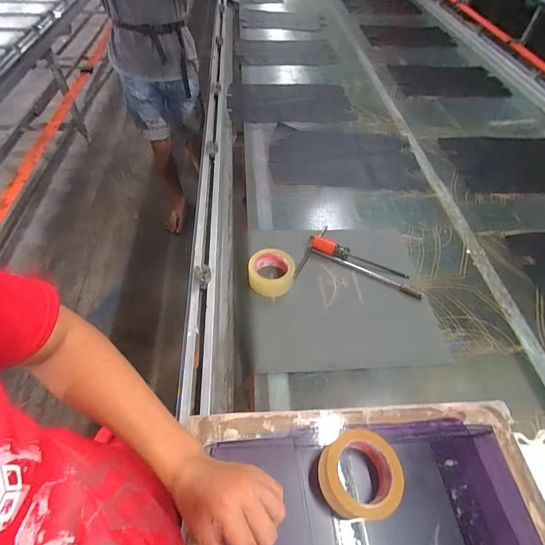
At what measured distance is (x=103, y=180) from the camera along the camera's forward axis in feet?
6.46

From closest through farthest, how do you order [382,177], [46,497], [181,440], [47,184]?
[46,497]
[181,440]
[382,177]
[47,184]

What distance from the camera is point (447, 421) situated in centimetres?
55.7

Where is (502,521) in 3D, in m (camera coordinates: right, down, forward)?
(0.333, 0.360, 0.479)

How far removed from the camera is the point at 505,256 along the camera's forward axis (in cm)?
83.9

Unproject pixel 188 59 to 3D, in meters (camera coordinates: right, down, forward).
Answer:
(-0.333, -0.847, 1.315)

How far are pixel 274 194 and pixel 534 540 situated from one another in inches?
34.31

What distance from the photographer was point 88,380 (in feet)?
1.22

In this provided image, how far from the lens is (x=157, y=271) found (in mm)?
1812

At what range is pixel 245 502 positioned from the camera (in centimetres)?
32.8

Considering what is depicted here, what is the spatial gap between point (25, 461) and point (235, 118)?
3.881 feet

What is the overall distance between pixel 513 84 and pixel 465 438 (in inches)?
55.60

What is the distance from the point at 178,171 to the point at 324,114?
2.996ft

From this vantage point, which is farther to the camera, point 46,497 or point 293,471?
point 293,471

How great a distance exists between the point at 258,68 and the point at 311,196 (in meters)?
0.84

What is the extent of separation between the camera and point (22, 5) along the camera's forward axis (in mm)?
1618

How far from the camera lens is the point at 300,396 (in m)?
0.63

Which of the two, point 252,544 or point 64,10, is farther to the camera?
point 64,10

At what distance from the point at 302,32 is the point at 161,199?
1.12 metres

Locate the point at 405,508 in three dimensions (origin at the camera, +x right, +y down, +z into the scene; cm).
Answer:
(19.2, 34.1, 47.9)

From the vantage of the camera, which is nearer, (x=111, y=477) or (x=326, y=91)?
(x=111, y=477)

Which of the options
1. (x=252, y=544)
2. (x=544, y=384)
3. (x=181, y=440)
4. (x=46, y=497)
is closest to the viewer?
(x=46, y=497)

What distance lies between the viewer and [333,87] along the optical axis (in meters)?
1.35
